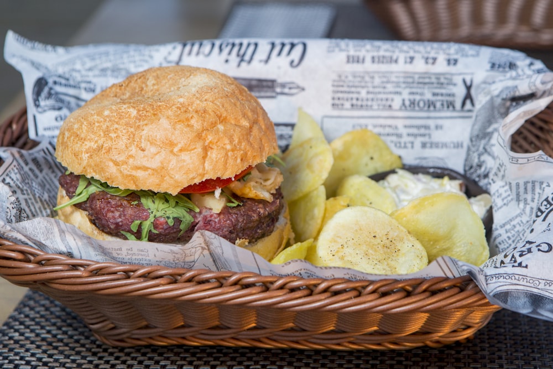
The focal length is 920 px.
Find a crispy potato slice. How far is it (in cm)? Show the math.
Pixel: (368, 244)
Edge pixels: (319, 236), (425, 253)
Size in the image = sqrt((425 - 319)^2 + (253 - 236)^2) = 107 px
Real size ≈ 5.2 cm
Depth = focal length * real size / size in the image = 920 * 5.2 / 107 = 44.7 cm
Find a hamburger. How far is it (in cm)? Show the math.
Pixel: (172, 162)
Edge pixels: (56, 145), (282, 178)
Size in the image = sqrt((282 - 56)^2 + (178 - 145)^2) = 228 px
Real size ≈ 11.3 cm
Depth = focal length * real size / size in the image = 920 * 11.3 / 228 = 45.6 cm
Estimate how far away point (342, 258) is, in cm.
43.7
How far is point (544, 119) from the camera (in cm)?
51.4
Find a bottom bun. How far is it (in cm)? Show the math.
Pixel: (256, 247)
Edge pixels: (57, 217), (289, 240)
Size in the image = sqrt((289 - 57)^2 + (240 - 217)^2) = 233 px
Real size ≈ 12.1 cm
Depth = focal length * real size / size in the image = 920 * 12.1 / 233 = 47.8 cm
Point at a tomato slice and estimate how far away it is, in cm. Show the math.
Pixel: (213, 183)
Edge pixels: (179, 192), (252, 167)
Size in the image = sqrt((252 - 179)^2 + (192 - 167)^2) = 77 px
Real size ≈ 3.8 cm
Depth = focal length * real size / size in the image = 920 * 3.8 / 77 = 45.4 cm
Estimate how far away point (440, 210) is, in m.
0.459
